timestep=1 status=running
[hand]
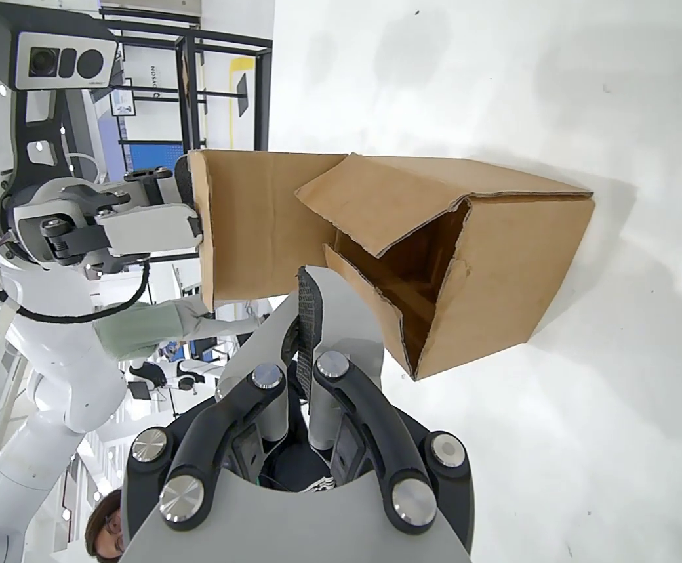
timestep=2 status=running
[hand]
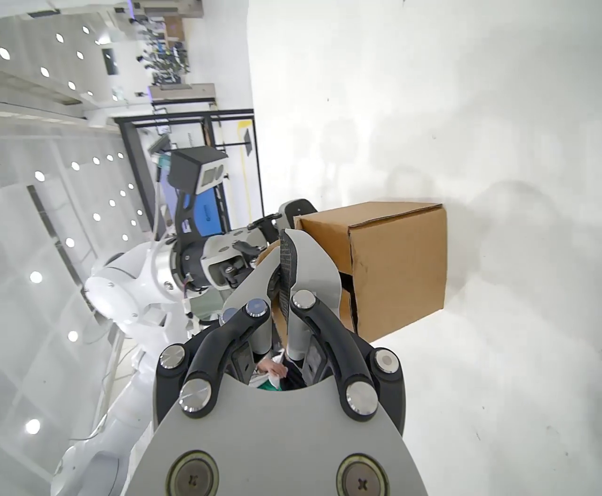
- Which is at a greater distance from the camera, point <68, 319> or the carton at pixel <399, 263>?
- Point <68, 319>
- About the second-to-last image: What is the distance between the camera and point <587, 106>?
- Roughly 13.7 centimetres
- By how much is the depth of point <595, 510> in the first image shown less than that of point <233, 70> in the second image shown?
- 246.2 centimetres
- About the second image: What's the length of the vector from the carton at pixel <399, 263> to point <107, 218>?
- Roughly 656.5 centimetres
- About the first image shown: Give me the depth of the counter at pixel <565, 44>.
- Roughly 13.9 centimetres
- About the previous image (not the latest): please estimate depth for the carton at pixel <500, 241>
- Roughly 12.5 centimetres
